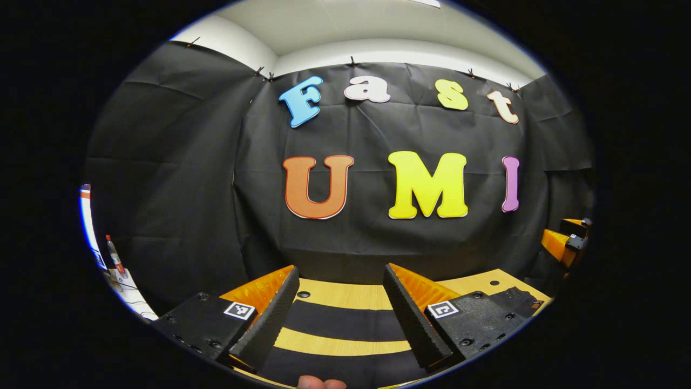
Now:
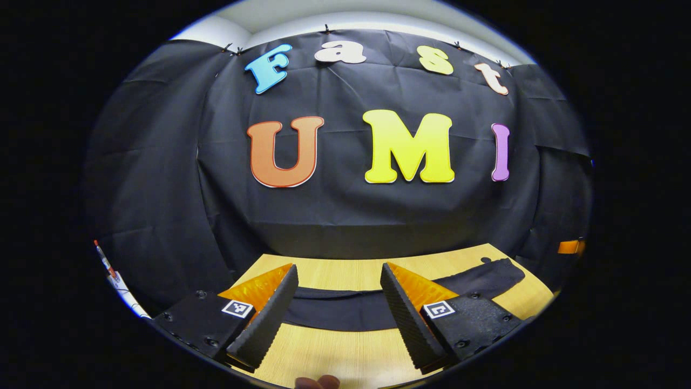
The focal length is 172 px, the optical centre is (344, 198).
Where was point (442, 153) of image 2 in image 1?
[457, 191]
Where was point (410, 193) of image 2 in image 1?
[428, 226]
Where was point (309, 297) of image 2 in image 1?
[328, 312]
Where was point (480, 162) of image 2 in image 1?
[491, 196]
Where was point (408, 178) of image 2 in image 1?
[426, 214]
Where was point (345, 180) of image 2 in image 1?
[371, 216]
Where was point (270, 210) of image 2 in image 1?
[300, 237]
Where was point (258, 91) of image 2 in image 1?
[293, 124]
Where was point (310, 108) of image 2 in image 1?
[341, 147]
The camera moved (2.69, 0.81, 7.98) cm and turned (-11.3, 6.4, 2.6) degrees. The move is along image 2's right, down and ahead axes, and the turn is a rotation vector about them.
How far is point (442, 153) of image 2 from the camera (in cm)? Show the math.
Match in image 1: (457, 191)
Lens distortion: too large to triangulate
Estimated depth ≈ 53.9 cm
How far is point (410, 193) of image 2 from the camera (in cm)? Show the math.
Match in image 1: (428, 226)
Lens distortion: too large to triangulate
Estimated depth ≈ 58.4 cm
